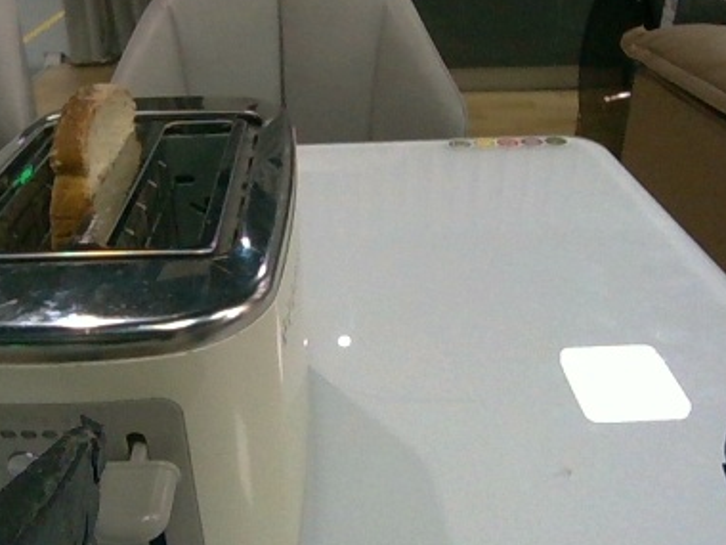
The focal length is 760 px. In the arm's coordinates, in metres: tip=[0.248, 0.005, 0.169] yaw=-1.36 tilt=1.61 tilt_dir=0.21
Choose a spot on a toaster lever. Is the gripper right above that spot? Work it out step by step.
Toaster lever: at (146, 490)
Where the gripper would land: below the picture
Error right in the picture ≈ -0.068 m
Error up in the picture ≈ 0.107 m
Picture right, in the arm's axes = (cos(yaw), sin(yaw)) = (cos(-1.36), sin(-1.36)) = (0.209, -0.978)
Picture up, in the arm's axes = (-sin(yaw), cos(yaw)) = (0.978, 0.209)
Move = error right × picture right + error up × picture up = -0.068 × (0.209, -0.978) + 0.107 × (0.978, 0.209) = (0.090, 0.089) m
Target = tip + move = (0.248, 0.005) + (0.090, 0.089) = (0.338, 0.094) m
Length of the move = √(0.090² + 0.089²) = 0.127 m
Lined up (within 0.02 m)? 0.127 ≥ 0.02, so no
